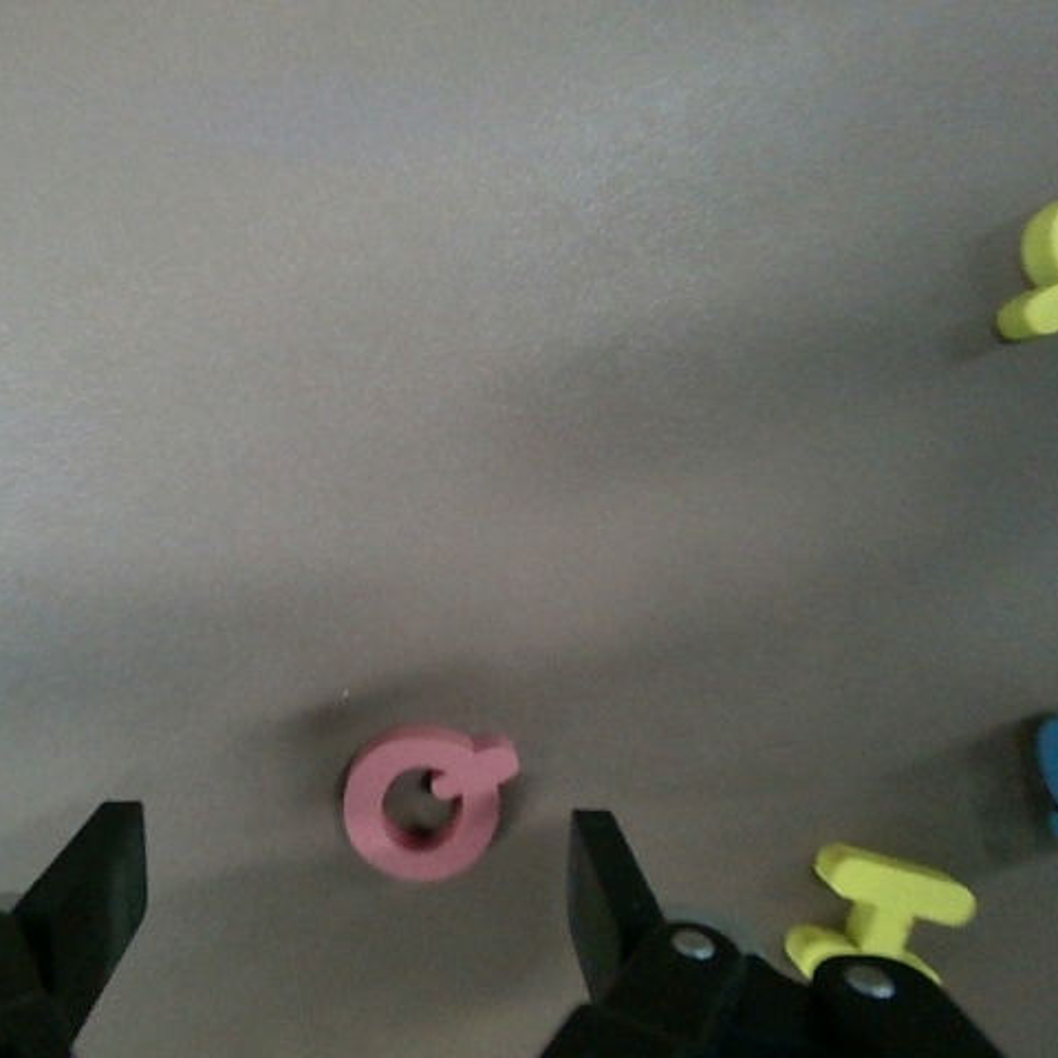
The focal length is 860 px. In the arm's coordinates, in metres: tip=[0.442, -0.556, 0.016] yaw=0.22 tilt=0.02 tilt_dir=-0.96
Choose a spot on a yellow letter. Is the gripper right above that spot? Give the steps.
Yellow letter: pixel (887, 902)
Going straight down, the gripper lands at: (360, 823)
Gap right in the image ≈ 0.113 m
Gap up in the image ≈ -0.019 m
Image right, in the arm's axes = (cos(yaw), sin(yaw)) = (cos(0.22), sin(0.22)) = (0.976, 0.218)
Image up, in the arm's axes = (-sin(yaw), cos(yaw)) = (-0.218, 0.976)
Move = gap right × image right + gap up × image up = 0.113 × (0.976, 0.218) + (-0.019) × (-0.218, 0.976) = (0.114, 0.006) m
New position = tip + move = (0.442, -0.556) + (0.114, 0.006) = (0.556, -0.550) m
Distance to move = √(0.114² + 0.006²) = 0.114 m
Lined up (within 0.02 m)? 0.114 ≥ 0.02, so no
